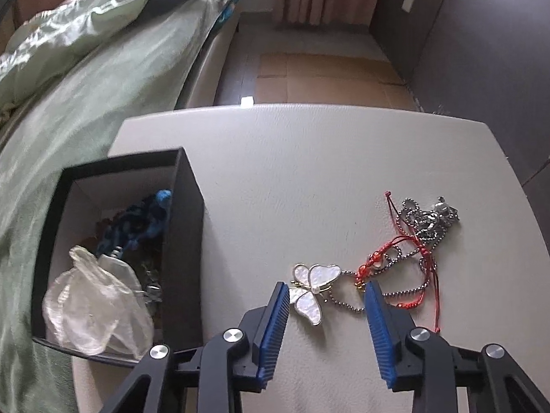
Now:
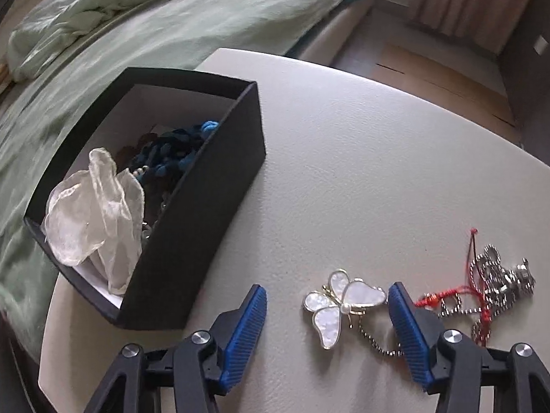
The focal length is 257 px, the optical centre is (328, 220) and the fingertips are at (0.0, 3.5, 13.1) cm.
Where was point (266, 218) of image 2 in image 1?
[225, 250]
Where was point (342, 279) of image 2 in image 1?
[303, 270]
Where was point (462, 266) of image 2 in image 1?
[390, 222]
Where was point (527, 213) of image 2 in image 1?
[429, 160]
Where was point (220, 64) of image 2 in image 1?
[133, 137]
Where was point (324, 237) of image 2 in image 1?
[276, 245]
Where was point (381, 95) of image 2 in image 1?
[279, 114]
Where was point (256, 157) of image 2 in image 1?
[198, 205]
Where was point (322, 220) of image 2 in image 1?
[268, 233]
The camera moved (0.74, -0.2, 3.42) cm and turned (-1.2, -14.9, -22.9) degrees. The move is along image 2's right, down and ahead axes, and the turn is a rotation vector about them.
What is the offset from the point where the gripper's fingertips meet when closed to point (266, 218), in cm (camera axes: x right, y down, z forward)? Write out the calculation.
Same point in image 1: (225, 250)
Lens distortion: too large to triangulate
Depth by eye: about 14.1 cm
Right of the camera = (x - centre x) * depth / focal length = (266 - 328) * 14.1 / 257 = -3.4 cm
Down from the camera = (y - centre y) * depth / focal length = (218 - 220) * 14.1 / 257 = -0.1 cm
Offset = (right, down, depth) - fingertips = (-3.4, -0.1, 14.1) - (0.0, 3.5, 13.1) = (-3.4, -3.6, 1.0) cm
Is that point where the fingertips would close? no
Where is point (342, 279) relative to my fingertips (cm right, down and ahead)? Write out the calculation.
Same point in image 1: (303, 270)
Lens distortion: small
Corrected for the turn = (303, 270) rotated by (1.2, 14.9, 22.9) degrees = (352, 264)
Disparity in y = 264 - 279 = -15 px
Pixels from centre = 264 - 220 = 44 px
Depth = (focal length * move down - pixels from centre * move ahead) / disparity = (257 * (-0.2) - 44 * 3.42) / (-15) = (-51.4 - 150.48) / (-15) = -201.88 / (-15) = 13.5 cm
Right of the camera = (x - centre x) * depth / focal length = (342 - 328) * 13.5 / 257 = 0.7 cm
Down from the camera = (y - centre y) * depth / focal length = (279 - 220) * 13.5 / 257 = 3.1 cm
Offset = (right, down, depth) - fingertips = (0.7, 3.1, 13.5) - (0.0, 3.5, 13.1) = (0.7, -0.4, 0.4) cm
Is that point where the fingertips would close? yes
